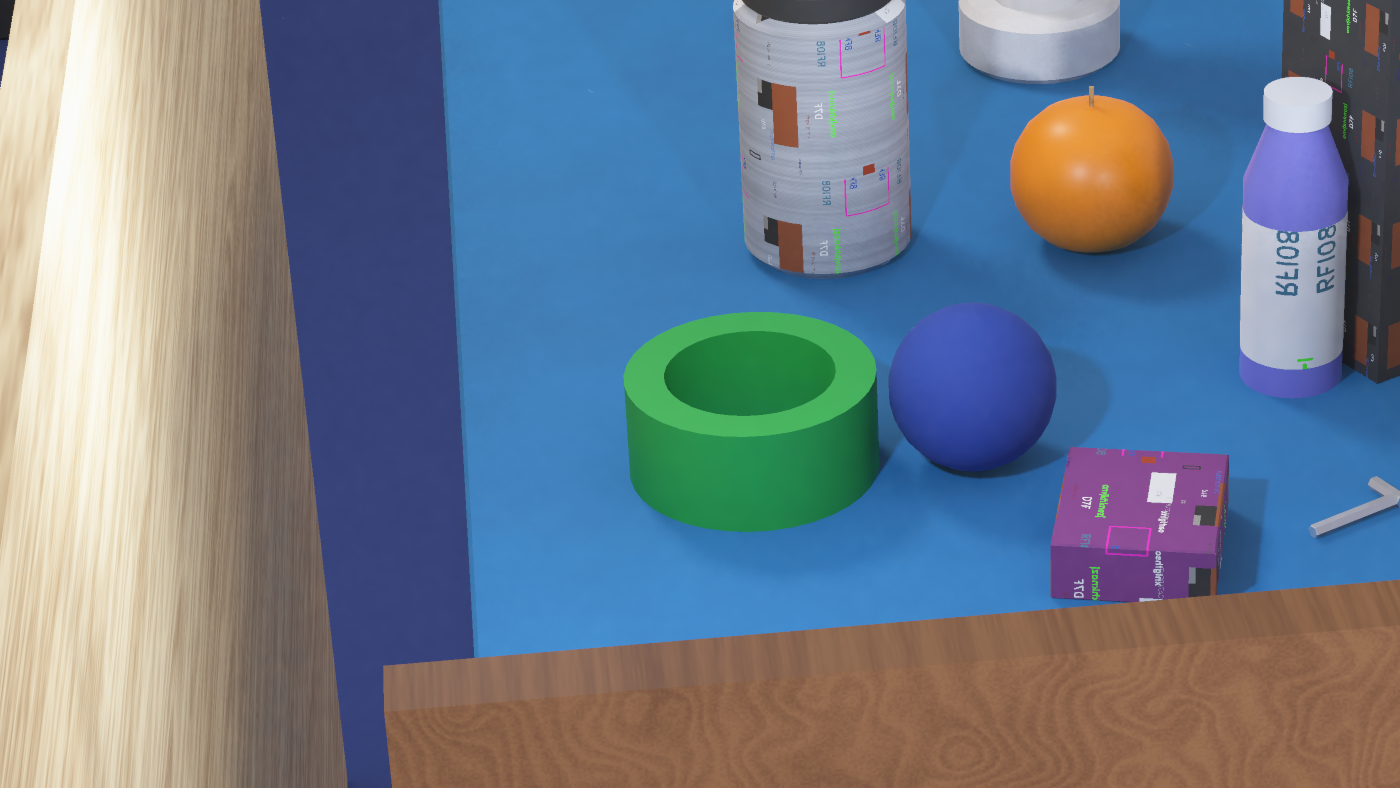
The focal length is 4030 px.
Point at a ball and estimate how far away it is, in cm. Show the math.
Pixel: (972, 386)
Edges: (913, 327), (1031, 445)
Apparent size = √((1031 - 913)² + (445 - 327)²) = 167 px
True size ≈ 7.3 cm
Depth = focal length × true size / apparent size = 4030 × 7.3 / 167 = 176.2 cm
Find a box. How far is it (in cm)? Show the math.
Pixel: (1139, 525)
Edges: (1055, 522), (1224, 530)
Apparent size = √((1224 - 1055)² + (530 - 522)²) = 169 px
True size ≈ 7.1 cm
Depth = focal length × true size / apparent size = 4030 × 7.1 / 169 = 169.3 cm
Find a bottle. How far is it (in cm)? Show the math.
Pixel: (1294, 246)
Edges: (1291, 397), (1297, 77)
Apparent size = √((1297 - 1291)² + (397 - 77)²) = 320 px
True size ≈ 14.8 cm
Depth = focal length × true size / apparent size = 4030 × 14.8 / 320 = 186.4 cm
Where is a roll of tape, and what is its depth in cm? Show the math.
Pixel: (756, 455)
Edges: (627, 425), (877, 417)
Apparent size = √((877 - 627)² + (425 - 417)²) = 250 px
True size ≈ 10.9 cm
Depth = focal length × true size / apparent size = 4030 × 10.9 / 250 = 175.7 cm
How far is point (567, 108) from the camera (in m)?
2.132
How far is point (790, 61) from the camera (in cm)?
189.1
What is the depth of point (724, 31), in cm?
220.6
